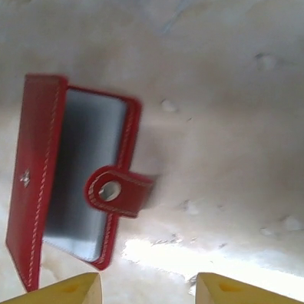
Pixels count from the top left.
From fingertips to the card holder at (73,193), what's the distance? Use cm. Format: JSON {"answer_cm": 10.1}
